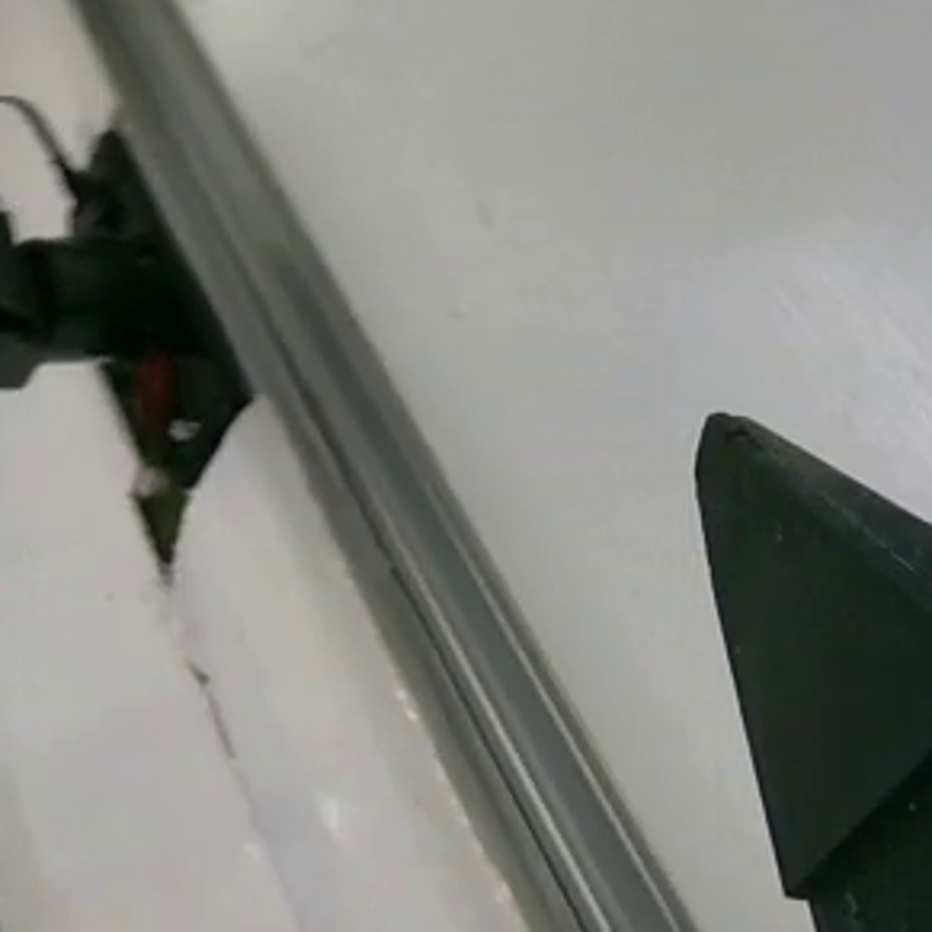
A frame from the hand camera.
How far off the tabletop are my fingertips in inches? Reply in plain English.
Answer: To bring its tips level with the tabletop, the hand must descend 8.3 inches.
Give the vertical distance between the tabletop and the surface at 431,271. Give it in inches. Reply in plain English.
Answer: Relative to the tabletop, the height of the surface at 431,271 is 0.0 inches.
